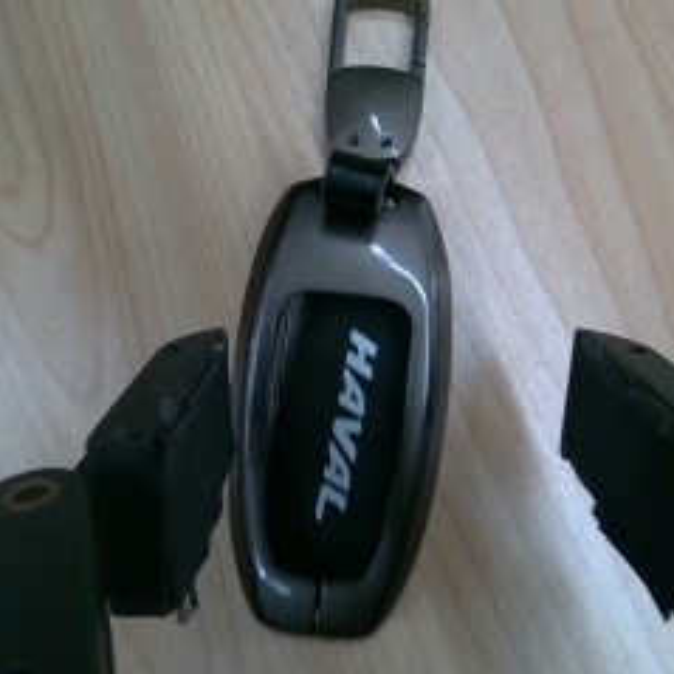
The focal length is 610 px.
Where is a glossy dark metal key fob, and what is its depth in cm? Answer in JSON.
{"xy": [345, 331], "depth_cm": 11.8}
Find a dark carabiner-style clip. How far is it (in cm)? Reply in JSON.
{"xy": [373, 91], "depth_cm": 12.8}
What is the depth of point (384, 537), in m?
0.115
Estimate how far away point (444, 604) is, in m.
0.127
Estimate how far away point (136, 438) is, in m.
0.068
